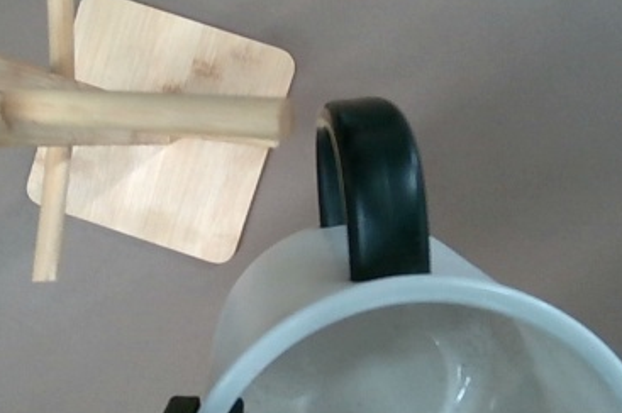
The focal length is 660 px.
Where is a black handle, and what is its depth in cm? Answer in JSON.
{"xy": [365, 146], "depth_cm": 13.3}
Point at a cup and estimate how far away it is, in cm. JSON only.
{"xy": [388, 369], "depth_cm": 20.2}
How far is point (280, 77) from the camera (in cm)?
46.7
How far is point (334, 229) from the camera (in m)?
0.175
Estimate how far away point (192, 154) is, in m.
0.472
